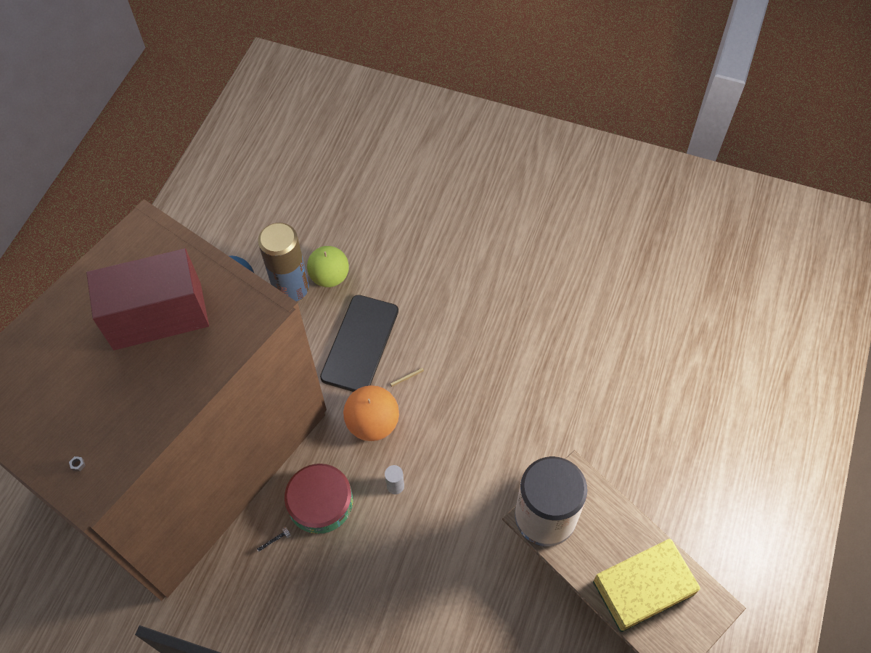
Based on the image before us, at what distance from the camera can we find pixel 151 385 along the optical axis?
1.017 metres

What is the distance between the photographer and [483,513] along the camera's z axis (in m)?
1.248

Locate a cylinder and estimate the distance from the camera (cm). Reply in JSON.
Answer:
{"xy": [394, 479], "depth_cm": 122.2}

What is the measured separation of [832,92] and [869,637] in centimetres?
211.3

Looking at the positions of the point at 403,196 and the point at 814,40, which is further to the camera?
the point at 814,40

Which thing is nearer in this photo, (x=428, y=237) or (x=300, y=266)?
(x=300, y=266)

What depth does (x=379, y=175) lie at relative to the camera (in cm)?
151.0

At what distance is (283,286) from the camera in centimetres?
135.8

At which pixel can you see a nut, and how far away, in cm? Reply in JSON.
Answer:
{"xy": [75, 460], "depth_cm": 97.4}

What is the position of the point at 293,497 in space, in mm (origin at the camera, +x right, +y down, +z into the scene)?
(-180, 217, 1224)

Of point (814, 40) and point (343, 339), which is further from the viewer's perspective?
point (814, 40)

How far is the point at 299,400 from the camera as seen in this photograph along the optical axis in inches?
47.68

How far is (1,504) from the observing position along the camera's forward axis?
4.135 feet

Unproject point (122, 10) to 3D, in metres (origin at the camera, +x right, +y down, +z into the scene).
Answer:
(-0.869, -0.877, 2.682)

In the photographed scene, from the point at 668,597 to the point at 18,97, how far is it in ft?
6.624

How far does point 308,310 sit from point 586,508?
0.495 meters

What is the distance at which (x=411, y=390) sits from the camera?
52.46 inches

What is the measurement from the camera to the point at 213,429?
3.443 ft

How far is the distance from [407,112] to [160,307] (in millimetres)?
707
